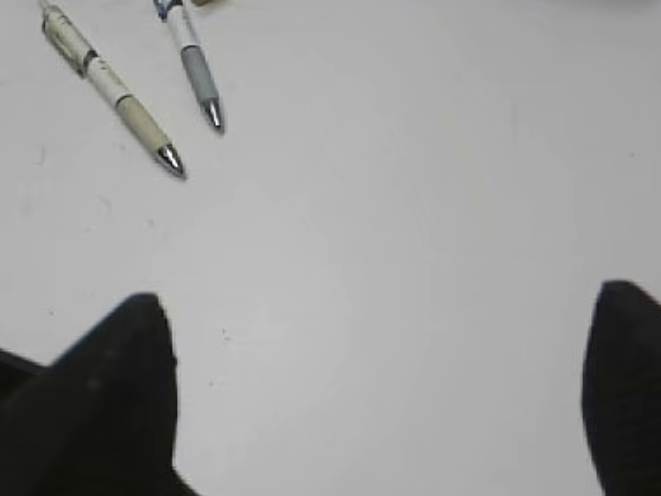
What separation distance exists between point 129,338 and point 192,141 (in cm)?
33.4

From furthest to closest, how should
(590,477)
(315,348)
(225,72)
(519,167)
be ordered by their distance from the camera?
(225,72) > (519,167) > (315,348) > (590,477)

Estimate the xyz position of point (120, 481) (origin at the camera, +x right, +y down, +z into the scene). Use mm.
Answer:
(-24, 26, 103)

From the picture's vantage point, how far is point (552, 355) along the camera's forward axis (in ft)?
1.19

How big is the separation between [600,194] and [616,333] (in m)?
0.32

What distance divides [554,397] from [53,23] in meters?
0.32

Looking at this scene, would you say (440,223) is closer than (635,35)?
Yes

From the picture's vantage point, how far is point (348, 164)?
420mm

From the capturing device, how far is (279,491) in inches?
13.24

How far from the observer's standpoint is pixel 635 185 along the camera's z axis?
1.338 ft

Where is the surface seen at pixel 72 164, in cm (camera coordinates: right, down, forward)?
(-12.5, -4.1, 42.4)

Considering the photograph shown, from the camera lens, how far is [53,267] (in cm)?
39.3

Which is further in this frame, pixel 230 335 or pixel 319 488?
pixel 230 335

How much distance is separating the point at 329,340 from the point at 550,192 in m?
0.13

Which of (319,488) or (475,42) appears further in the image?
(475,42)

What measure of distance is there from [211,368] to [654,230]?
21.2cm

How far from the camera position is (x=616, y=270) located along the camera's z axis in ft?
1.25

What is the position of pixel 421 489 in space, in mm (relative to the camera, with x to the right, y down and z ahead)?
(35, 92, 334)

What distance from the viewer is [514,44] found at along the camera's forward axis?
463 millimetres

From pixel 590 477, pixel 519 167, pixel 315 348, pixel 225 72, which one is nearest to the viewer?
pixel 590 477

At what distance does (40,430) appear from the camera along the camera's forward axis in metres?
0.09

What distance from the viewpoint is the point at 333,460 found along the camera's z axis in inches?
13.46

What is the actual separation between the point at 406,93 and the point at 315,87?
4.8cm
